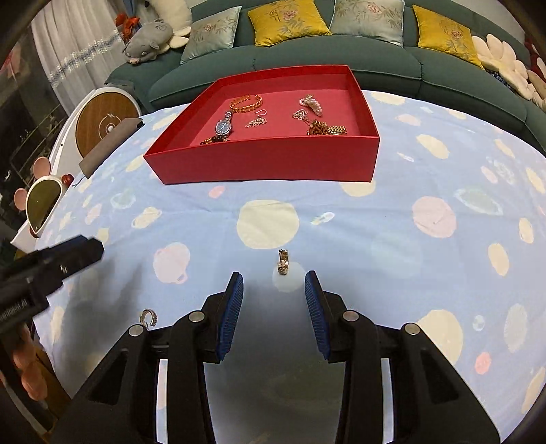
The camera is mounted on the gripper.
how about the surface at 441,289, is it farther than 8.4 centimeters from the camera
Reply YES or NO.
YES
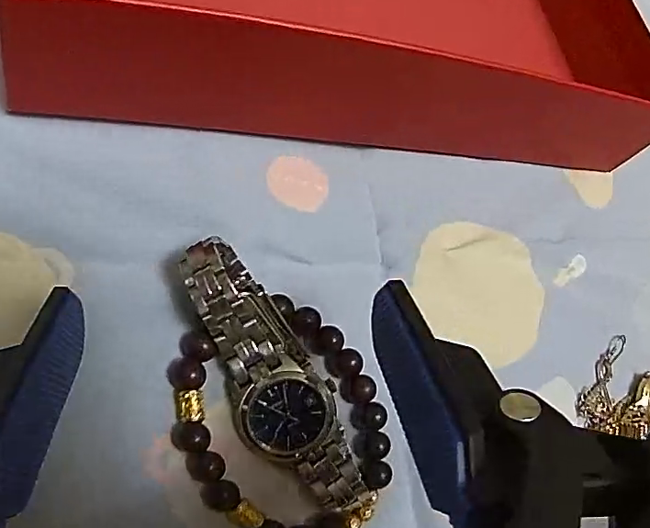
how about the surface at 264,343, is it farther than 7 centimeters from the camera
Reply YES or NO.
YES
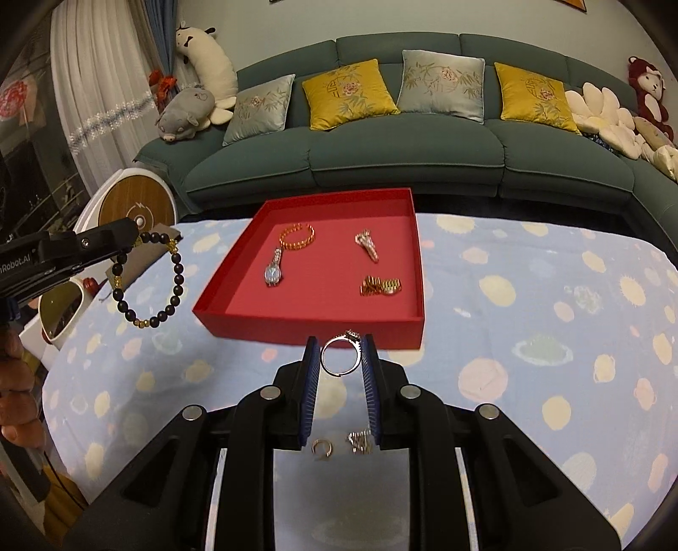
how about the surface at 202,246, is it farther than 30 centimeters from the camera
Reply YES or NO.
YES
